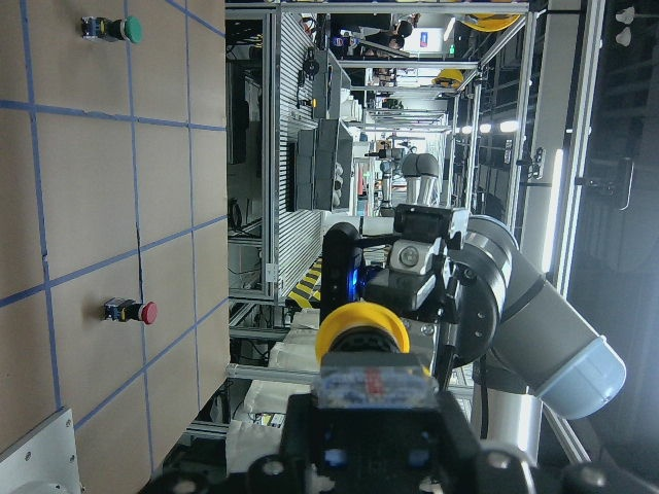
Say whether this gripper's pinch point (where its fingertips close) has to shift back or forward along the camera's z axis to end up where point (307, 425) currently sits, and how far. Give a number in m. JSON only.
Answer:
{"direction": "back", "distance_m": 0.024}

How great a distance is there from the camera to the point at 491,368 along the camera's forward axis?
1.695 ft

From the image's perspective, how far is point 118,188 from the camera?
32.48 inches

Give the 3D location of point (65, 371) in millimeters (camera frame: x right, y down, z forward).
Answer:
(-401, 183, 716)

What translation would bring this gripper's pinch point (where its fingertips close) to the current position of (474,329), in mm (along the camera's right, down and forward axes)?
(72, -9, 124)

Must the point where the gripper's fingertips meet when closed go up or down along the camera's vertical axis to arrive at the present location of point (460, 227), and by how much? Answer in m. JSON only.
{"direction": "up", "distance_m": 0.067}

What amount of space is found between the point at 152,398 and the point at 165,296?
0.212 metres

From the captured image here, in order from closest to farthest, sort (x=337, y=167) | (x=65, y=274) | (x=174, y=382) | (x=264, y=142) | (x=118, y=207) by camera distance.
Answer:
(x=65, y=274), (x=118, y=207), (x=174, y=382), (x=264, y=142), (x=337, y=167)

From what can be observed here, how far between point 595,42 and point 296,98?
1.267 m

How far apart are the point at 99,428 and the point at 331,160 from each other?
156.5cm

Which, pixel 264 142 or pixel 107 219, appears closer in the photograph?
pixel 107 219

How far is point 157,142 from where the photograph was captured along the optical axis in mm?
943

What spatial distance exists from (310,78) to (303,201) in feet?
2.234

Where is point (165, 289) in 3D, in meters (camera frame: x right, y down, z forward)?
(-0.356, 0.087, 1.018)

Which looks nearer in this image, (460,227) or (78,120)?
(460,227)

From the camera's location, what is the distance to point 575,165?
4.325 ft

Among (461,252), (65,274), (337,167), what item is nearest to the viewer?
(461,252)

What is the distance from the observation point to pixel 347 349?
174 mm

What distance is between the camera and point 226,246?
1.356 metres

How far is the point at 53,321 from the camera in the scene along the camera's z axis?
2.244 ft

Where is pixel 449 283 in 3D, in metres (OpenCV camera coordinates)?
(0.058, 0.017, 0.236)

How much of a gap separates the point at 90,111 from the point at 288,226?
4.926ft

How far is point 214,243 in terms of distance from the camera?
1.283 m

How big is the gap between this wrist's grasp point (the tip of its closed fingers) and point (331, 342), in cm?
3.8

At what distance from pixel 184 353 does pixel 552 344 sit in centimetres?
93.1

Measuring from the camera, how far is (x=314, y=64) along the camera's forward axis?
2.356 m
